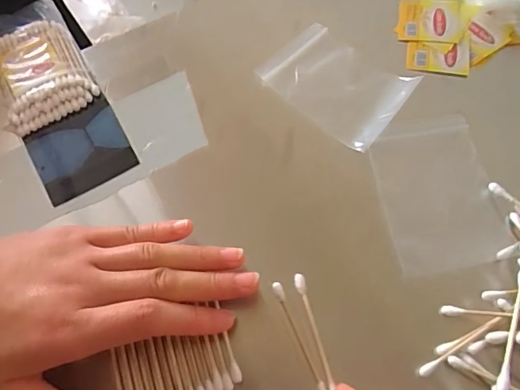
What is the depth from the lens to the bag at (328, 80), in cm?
31.5
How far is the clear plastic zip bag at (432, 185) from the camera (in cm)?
27.6
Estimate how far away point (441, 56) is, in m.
0.323
